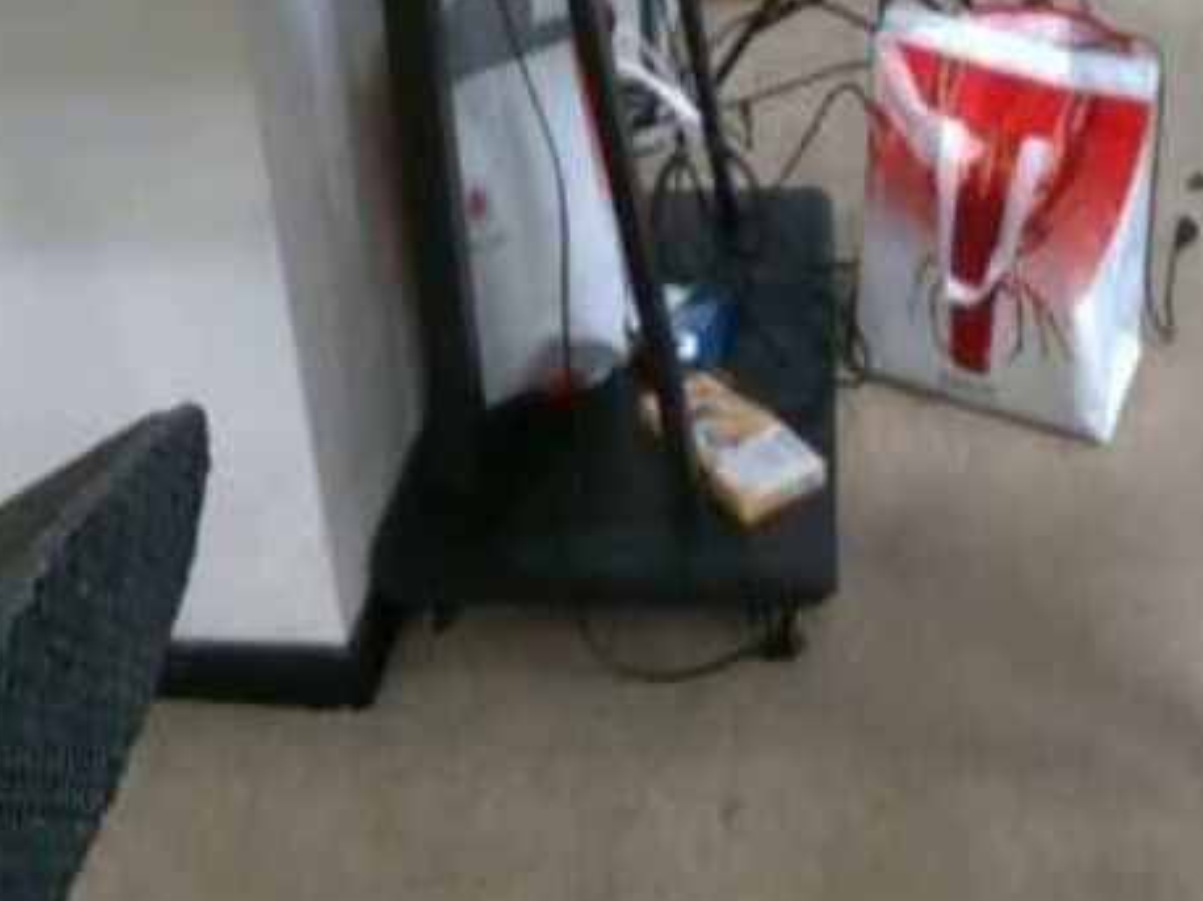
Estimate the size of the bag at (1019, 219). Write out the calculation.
Actual size ≈ 27.7 cm
Endpoints: (867, 209), (1145, 228)
Size in the image = √((1145 - 867)² + (228 - 209)²) = 279 px
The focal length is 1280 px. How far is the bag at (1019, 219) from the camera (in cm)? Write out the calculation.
Distance = focal length × actual size / size in the image = 1280 × 27.7 / 279 = 127.1 cm
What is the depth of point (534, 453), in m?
1.24
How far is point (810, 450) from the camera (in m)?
1.20
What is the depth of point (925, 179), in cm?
131.4
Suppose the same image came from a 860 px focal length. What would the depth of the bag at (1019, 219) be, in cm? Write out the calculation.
Distance = focal length × actual size / size in the image = 860 × 27.7 / 279 = 85.4 cm
